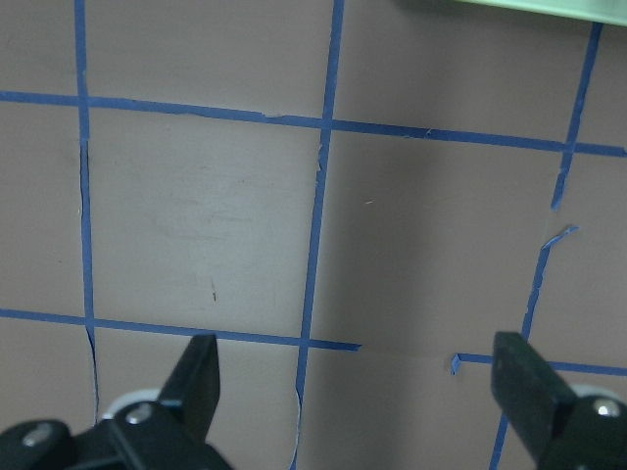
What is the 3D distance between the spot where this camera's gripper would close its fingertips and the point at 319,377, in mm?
379

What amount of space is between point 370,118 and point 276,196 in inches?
4.71

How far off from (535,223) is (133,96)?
41.7 cm

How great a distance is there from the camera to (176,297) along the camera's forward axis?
1.621 feet

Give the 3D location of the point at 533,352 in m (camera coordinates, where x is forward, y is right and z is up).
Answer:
(0.126, 0.058, -0.033)

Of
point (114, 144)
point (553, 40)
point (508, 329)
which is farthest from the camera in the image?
point (508, 329)

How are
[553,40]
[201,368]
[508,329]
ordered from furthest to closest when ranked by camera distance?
[508,329] → [553,40] → [201,368]

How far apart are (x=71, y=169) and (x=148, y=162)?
80 mm

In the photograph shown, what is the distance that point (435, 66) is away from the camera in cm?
42.7

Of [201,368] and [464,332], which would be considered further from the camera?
[464,332]

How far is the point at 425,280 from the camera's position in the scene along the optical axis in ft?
1.586

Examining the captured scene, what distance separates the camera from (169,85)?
437mm

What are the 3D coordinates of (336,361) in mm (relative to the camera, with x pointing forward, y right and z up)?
(511, 17, -143)

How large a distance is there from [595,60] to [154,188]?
44.0cm

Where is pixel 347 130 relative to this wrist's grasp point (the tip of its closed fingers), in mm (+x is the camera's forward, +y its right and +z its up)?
(285, 14, 138)

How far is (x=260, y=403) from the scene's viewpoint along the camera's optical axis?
52.8 cm

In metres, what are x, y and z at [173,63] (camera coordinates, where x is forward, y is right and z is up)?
(0.432, -0.139, 0.161)

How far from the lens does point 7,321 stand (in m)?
0.506

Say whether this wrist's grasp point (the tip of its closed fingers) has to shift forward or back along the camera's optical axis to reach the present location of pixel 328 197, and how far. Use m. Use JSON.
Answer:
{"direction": "forward", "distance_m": 0.303}

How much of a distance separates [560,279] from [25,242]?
0.564m

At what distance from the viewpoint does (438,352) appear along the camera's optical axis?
0.506 m

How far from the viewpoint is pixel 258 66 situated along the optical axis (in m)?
0.431

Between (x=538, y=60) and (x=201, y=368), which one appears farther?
(x=538, y=60)

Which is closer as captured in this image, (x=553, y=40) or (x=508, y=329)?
(x=553, y=40)

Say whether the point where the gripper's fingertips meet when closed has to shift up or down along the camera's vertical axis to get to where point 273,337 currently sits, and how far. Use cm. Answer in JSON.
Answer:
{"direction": "down", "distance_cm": 7.6}

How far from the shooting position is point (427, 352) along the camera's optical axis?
505 millimetres

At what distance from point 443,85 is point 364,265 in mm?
193
